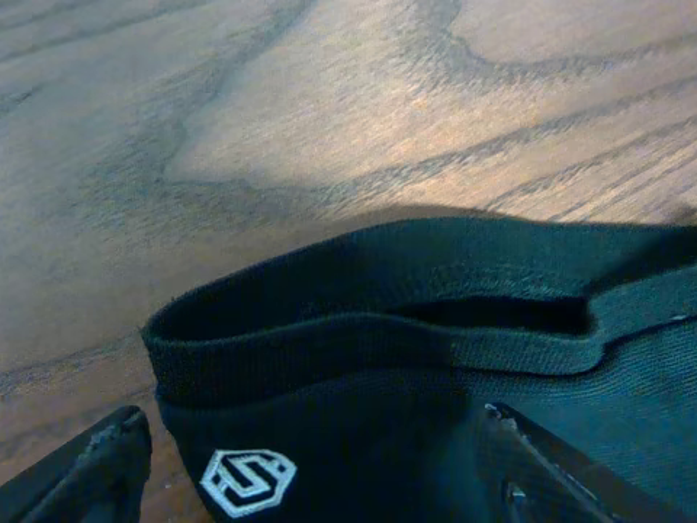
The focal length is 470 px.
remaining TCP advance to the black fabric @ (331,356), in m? About 0.008 m
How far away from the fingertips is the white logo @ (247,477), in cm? About 1.5 cm
